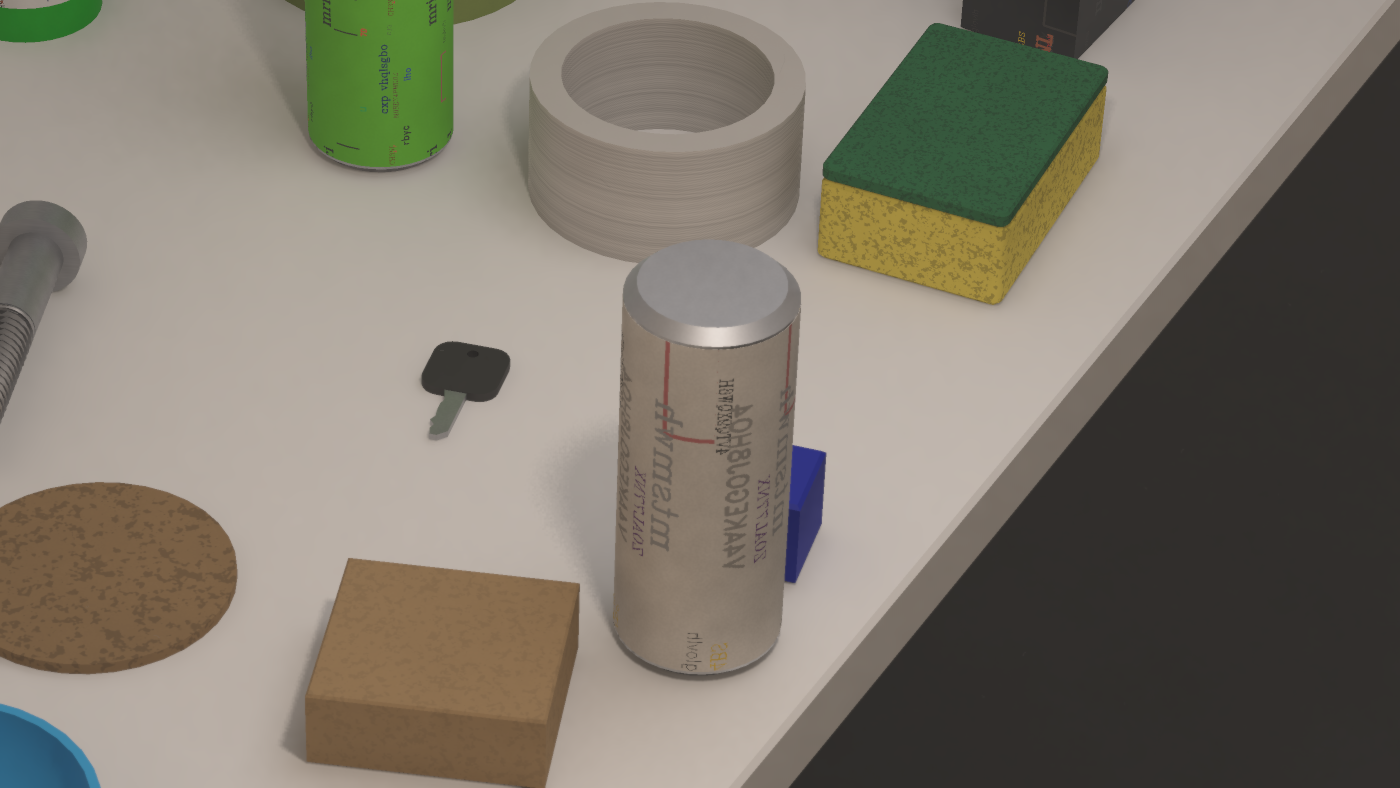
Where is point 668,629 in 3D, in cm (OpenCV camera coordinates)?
(-1.0, 7.2, 129.0)

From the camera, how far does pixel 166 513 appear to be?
53.25 inches

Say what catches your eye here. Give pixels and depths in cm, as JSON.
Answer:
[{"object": "key", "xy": [462, 380], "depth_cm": 141.6}]

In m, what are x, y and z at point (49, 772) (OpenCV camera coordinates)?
(-0.190, 0.111, 1.227)

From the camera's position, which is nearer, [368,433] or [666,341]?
[666,341]

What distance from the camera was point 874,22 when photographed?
161.4cm

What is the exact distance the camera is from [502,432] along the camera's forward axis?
140.0 centimetres

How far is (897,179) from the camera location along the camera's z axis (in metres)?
1.46

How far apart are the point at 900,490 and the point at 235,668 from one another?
23.2cm

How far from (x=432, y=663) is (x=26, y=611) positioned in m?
0.14

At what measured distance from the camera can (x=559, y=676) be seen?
1266 mm

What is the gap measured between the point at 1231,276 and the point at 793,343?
75.03 inches

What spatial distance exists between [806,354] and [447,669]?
233 millimetres

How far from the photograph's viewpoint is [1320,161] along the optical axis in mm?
3238

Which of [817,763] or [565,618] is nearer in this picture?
[565,618]

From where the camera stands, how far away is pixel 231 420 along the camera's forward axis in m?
1.40

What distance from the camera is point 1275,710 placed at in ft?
8.93
